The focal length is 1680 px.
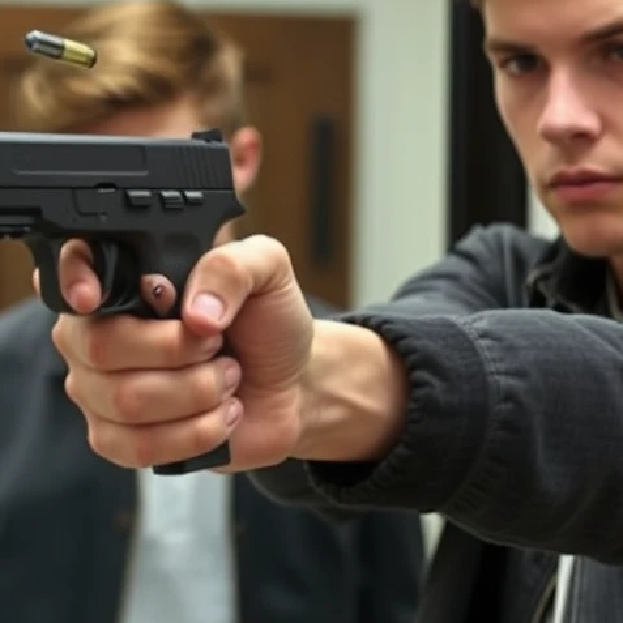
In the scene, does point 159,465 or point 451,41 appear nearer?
point 159,465

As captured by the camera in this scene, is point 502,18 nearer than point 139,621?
Yes

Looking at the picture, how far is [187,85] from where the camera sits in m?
1.43

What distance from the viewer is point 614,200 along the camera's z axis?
1018 millimetres

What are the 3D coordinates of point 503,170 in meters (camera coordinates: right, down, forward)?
(0.16, -0.12, 1.39)

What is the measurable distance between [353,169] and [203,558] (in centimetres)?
38

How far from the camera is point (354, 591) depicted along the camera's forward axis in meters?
1.43

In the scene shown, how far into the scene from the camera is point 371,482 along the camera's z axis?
0.70 meters

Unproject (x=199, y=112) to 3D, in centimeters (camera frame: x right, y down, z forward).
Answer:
(-9, -17, 142)

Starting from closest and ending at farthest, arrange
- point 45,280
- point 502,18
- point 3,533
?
point 45,280 < point 502,18 < point 3,533

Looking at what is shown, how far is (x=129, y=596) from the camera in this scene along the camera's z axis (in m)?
1.40

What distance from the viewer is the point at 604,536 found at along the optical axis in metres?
0.74

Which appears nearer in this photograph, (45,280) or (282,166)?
(45,280)

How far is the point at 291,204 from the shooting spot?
1.53 metres

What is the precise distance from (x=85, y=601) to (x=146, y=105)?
41 centimetres

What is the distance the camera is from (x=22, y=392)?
1412mm

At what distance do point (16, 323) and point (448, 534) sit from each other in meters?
0.52

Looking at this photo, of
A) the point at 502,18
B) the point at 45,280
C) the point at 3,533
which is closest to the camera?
the point at 45,280

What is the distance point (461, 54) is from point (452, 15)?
3 centimetres

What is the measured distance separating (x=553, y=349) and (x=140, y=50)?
795 mm

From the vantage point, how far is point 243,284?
646mm

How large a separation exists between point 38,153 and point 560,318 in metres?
0.25

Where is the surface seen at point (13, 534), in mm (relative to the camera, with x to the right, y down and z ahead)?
(-246, 184, 1388)
